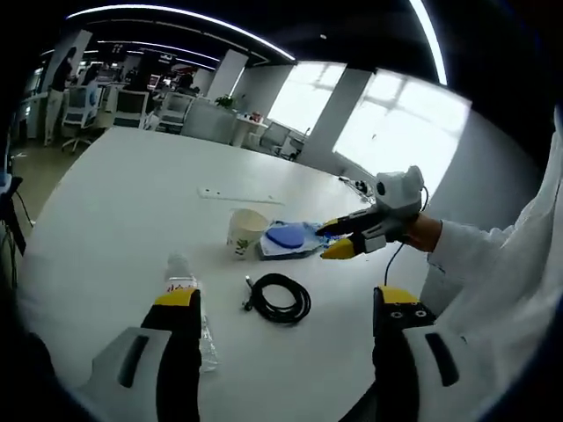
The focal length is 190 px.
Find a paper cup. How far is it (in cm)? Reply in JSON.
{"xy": [244, 235], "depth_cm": 31.3}
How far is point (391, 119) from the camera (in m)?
2.190
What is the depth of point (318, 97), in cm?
320.8
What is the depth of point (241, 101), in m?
5.388
